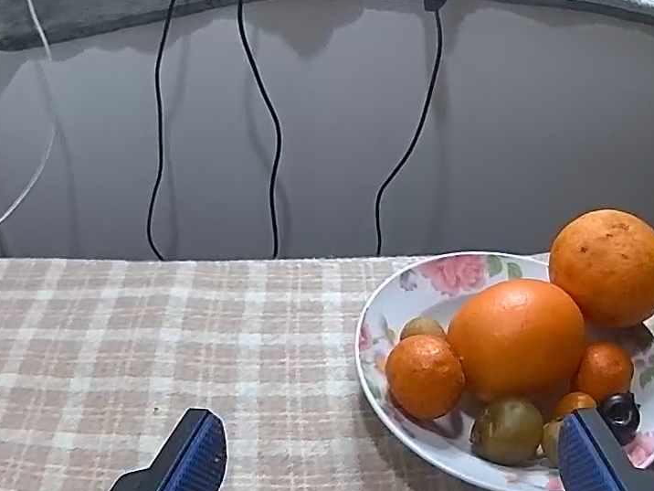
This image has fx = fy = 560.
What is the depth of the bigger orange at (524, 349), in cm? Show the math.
Real size ≈ 5.8 cm
Edge pixels: (496, 285), (543, 392)
Apparent size = √((543 − 496)² + (392 − 285)²) = 117 px
Depth = focal length × real size ÷ apparent size = 560 × 5.8 ÷ 117 = 27.8 cm
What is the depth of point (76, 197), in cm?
51.3
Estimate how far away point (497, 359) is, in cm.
25.8
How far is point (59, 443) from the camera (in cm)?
23.9
